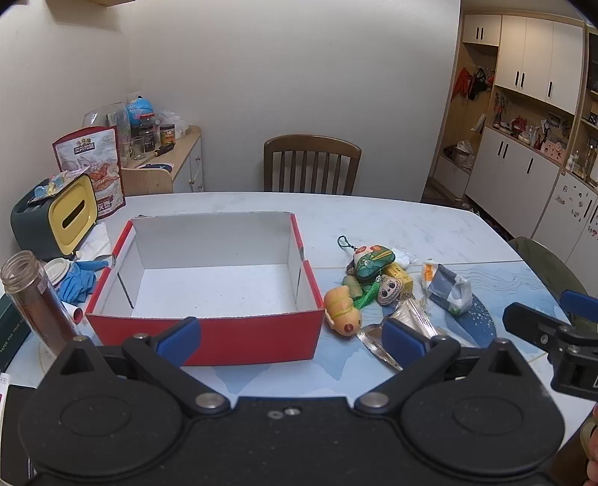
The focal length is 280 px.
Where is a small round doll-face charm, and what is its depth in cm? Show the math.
Position in the image: (389, 290)
Edge pixels: (385, 305), (393, 277)
Size in the image = sqrt((393 - 385)^2 + (305 - 277)^2) = 29 px
True size ≈ 4.8 cm
Distance from the camera = focal length * true size / size in the image = 280 * 4.8 / 29 = 46.3 cm
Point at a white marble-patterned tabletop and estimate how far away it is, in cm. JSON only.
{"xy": [374, 217], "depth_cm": 72.2}
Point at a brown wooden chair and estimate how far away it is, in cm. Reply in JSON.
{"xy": [312, 165], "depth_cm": 133.9}
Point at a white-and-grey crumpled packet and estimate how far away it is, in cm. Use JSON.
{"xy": [447, 286], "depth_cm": 43.1}
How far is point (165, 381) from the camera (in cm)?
6.2
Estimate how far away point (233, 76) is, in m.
1.00
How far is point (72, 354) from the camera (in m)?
0.07
